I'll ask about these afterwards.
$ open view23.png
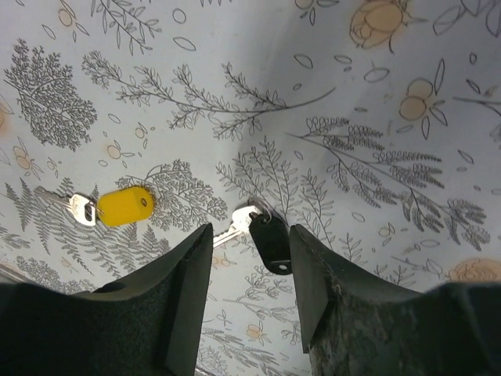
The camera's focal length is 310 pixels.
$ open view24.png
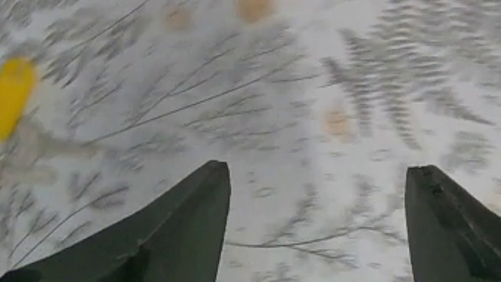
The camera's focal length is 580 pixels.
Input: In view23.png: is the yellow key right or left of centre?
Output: left
